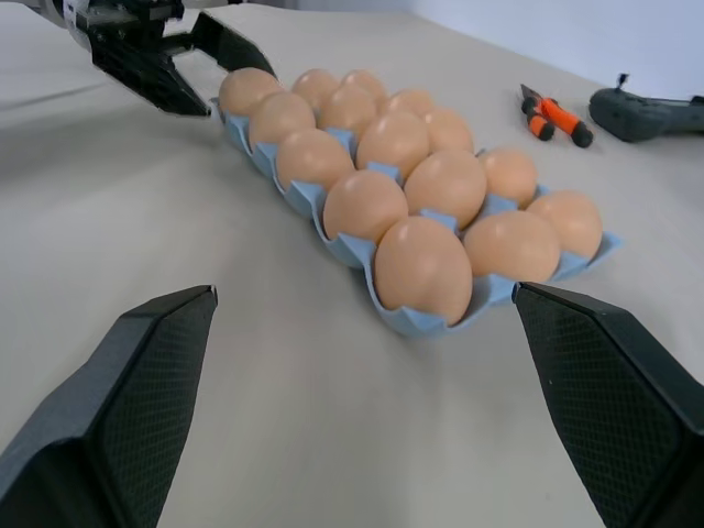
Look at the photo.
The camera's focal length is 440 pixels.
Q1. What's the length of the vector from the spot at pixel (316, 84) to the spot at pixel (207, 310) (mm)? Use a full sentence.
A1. The direct distance between the spot at pixel (316, 84) and the spot at pixel (207, 310) works out to 264 mm.

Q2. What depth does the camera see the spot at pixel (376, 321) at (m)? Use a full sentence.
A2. In this image, the depth of the spot at pixel (376, 321) is roughly 0.201 m.

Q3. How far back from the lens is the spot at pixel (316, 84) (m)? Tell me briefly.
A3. The spot at pixel (316, 84) sits 0.319 m from the camera.

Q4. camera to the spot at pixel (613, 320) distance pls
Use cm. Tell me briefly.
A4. The spot at pixel (613, 320) sits 7.3 cm from the camera.

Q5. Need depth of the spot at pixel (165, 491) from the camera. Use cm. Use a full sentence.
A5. The range from the camera to the spot at pixel (165, 491) is 7.1 cm.

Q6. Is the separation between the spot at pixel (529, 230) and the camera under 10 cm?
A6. No

